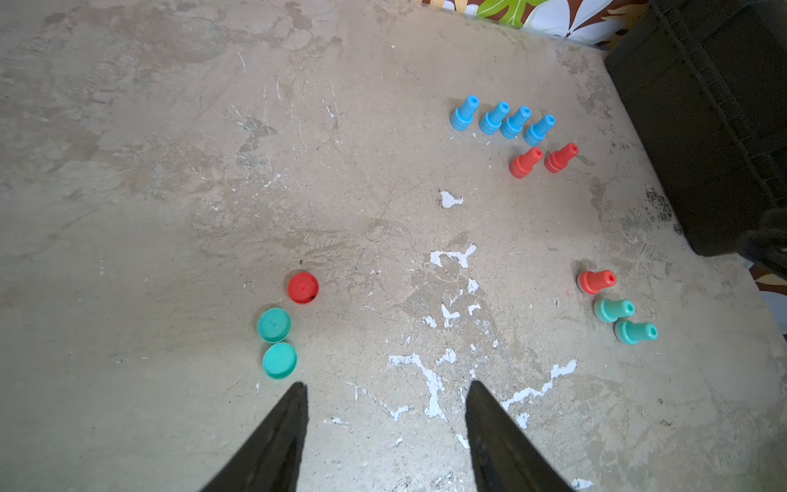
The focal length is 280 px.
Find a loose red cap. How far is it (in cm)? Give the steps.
Position in the image: (302, 287)
Edges: (295, 274), (311, 301)
Size in the image = sqrt((311 - 295)^2 + (301 - 274)^2) = 31 px
True size: about 2.6 cm
Distance = focal length * true size / size in the image = 280 * 2.6 / 31 = 23.5 cm
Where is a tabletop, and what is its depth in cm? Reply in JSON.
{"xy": [128, 169], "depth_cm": 24.0}
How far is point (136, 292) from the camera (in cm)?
21.3
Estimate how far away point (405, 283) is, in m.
0.279
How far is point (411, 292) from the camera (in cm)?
27.8
